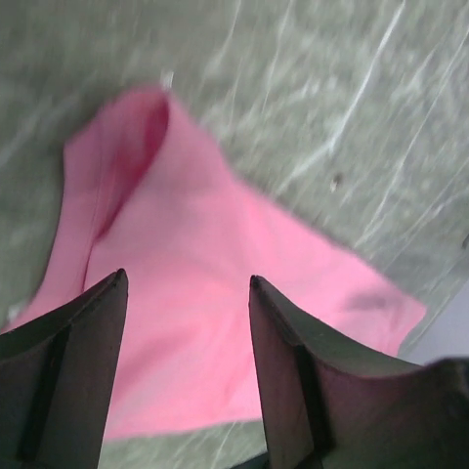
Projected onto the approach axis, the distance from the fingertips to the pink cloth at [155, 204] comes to 6.9 centimetres.
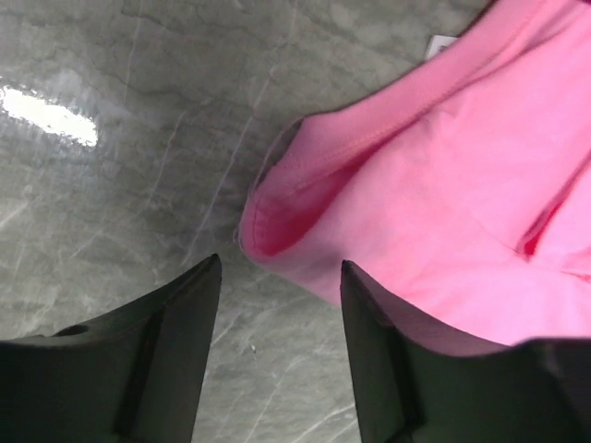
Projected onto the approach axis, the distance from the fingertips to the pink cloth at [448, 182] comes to 3.9 centimetres.
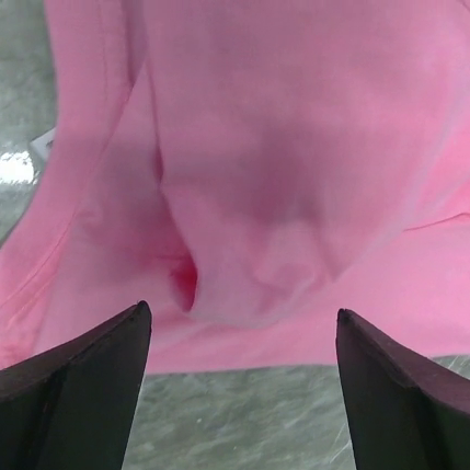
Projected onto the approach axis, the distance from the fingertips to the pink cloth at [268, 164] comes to 7.7 centimetres.
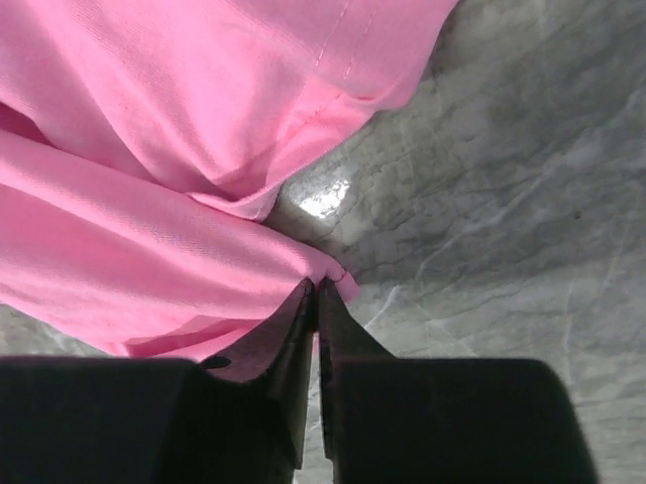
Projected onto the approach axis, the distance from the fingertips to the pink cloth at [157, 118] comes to 2.8 centimetres.
